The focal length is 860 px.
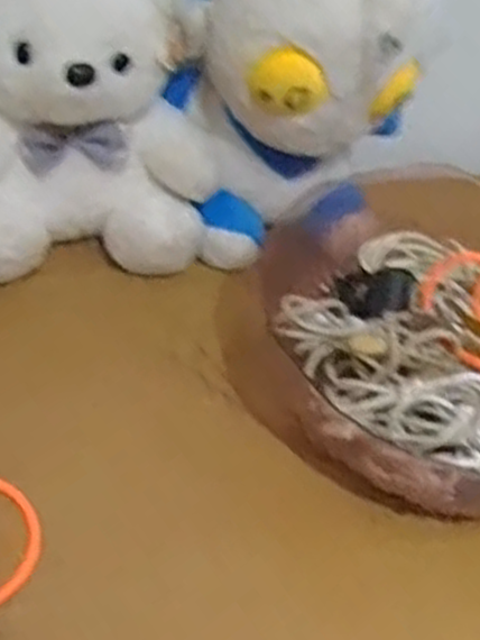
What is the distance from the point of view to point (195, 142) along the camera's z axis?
1.829 feet

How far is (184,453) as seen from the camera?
1.662 feet

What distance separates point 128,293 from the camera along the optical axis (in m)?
0.60

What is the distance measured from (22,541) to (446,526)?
0.23m

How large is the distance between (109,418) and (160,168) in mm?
165

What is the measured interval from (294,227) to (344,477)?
19.3 centimetres

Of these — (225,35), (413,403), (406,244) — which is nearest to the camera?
(413,403)

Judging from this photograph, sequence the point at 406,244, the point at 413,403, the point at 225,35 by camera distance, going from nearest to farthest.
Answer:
the point at 413,403, the point at 225,35, the point at 406,244

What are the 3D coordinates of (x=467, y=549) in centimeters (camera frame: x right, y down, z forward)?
(12.5, 12.6, 48.0)

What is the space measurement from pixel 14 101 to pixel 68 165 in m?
0.06

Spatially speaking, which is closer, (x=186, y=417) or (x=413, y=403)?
(x=413, y=403)

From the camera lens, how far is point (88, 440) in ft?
1.70

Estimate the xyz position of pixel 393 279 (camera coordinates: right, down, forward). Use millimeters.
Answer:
(93, -25, 529)

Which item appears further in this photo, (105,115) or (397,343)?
(105,115)

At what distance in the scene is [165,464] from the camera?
1.646ft

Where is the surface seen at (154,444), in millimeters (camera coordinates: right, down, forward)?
(-51, 73, 511)

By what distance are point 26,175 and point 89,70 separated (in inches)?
3.28

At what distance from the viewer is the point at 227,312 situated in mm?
608

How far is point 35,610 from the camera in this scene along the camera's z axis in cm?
43.5

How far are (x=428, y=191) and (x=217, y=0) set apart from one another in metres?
0.21

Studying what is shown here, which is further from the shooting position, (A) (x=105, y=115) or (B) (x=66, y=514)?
(A) (x=105, y=115)

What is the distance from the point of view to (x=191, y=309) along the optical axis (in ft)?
1.99

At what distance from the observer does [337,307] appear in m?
0.48
